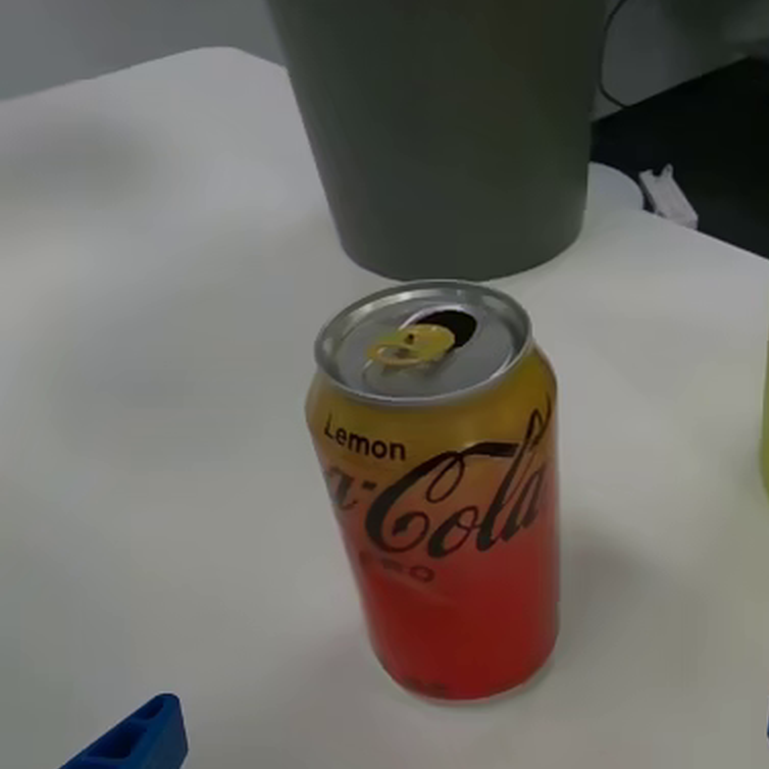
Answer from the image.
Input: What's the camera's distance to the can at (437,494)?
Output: The depth is 19.3 cm.
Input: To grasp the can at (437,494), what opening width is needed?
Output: Maybe 6.2 cm.
